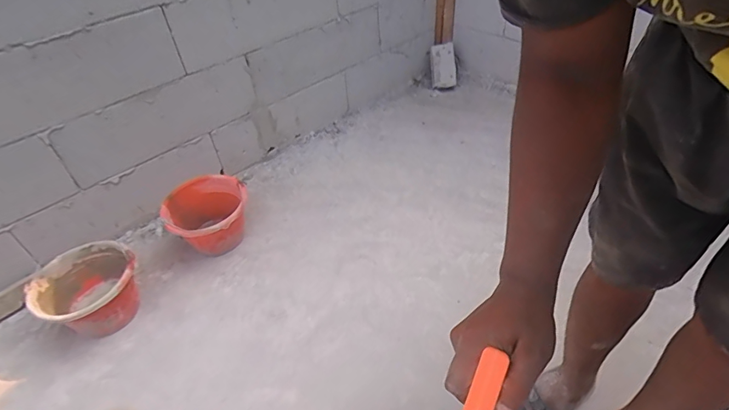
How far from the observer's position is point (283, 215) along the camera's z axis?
139.8 cm

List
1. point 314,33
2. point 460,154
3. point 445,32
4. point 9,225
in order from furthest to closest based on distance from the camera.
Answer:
point 445,32 → point 460,154 → point 314,33 → point 9,225

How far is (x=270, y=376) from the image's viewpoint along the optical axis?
0.974 metres

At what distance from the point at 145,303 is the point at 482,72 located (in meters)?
1.584

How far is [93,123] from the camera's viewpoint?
107.0 cm

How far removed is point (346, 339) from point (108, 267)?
697mm

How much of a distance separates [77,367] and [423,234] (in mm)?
986

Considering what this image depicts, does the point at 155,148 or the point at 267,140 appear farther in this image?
the point at 267,140

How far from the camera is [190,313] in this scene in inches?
44.65

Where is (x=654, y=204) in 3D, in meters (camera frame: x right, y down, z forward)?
(0.352, 0.000, 0.502)

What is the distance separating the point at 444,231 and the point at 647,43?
35.22 inches

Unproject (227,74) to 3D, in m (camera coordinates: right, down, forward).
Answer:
(-0.420, -0.399, 1.268)

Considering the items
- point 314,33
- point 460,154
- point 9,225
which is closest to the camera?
point 9,225

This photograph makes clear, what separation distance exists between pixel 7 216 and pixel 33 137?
1.035 feet

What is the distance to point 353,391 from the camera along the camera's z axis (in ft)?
3.178

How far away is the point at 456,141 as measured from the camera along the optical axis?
164.7 cm

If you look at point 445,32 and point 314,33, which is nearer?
point 314,33

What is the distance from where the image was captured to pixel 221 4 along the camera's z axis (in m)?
1.104

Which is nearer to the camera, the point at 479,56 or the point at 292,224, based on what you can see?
the point at 292,224

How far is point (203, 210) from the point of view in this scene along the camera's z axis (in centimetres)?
131.4

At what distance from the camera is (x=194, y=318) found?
112.4cm

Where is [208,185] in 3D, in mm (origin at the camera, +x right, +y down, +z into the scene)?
(-494, -61, 1305)

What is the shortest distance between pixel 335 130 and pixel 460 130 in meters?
0.508
